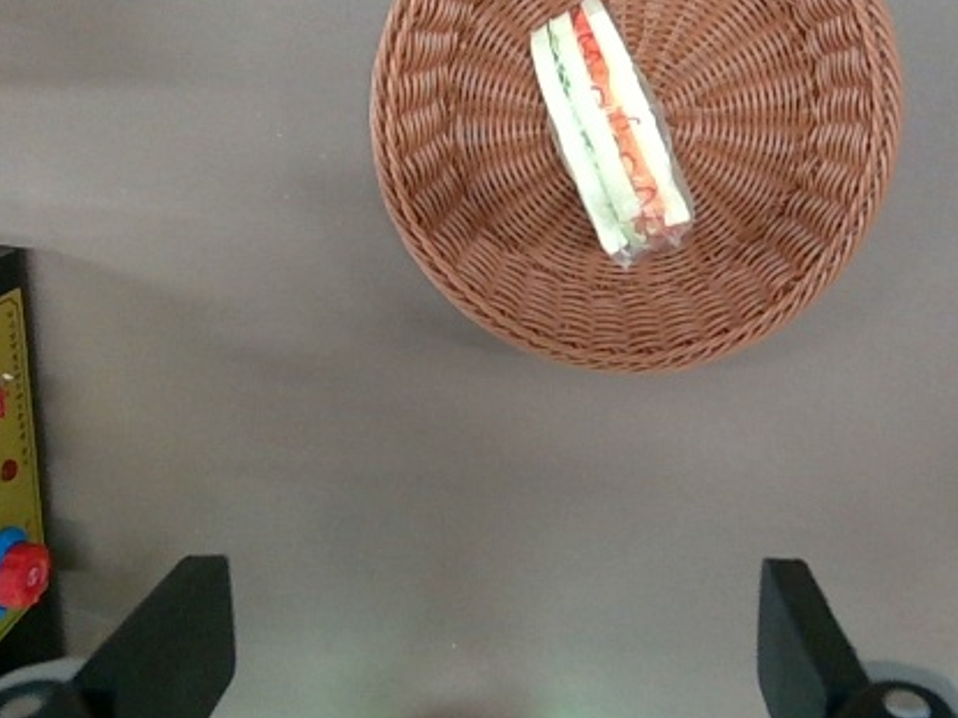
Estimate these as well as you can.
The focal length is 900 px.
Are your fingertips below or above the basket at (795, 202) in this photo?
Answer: The fingertips appear below the basket at (795, 202) in the photo.
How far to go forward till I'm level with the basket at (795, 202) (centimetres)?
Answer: Along the tool axis, the basket at (795, 202) sits beyond the tool tip by 39.3 cm.
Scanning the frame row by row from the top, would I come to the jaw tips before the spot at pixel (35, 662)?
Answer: Yes.
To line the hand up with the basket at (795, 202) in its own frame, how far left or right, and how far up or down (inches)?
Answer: In the tool frame, pointing the fingers straight at the basket at (795, 202) calls for a shift of 6.0 in to the right and 1.5 in up.
